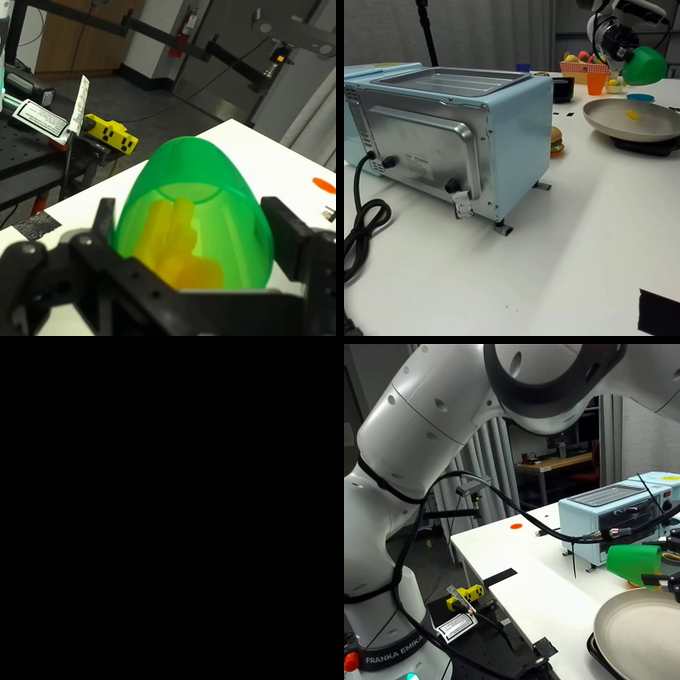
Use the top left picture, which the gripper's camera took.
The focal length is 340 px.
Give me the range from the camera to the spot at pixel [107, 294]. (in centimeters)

9.6 centimeters

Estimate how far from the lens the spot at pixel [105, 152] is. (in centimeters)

52.1 centimeters

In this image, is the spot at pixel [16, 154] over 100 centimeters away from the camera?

no

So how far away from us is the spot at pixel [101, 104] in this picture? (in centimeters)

294.9 centimeters

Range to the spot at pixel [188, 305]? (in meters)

0.080 meters

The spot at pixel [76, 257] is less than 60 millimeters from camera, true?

no

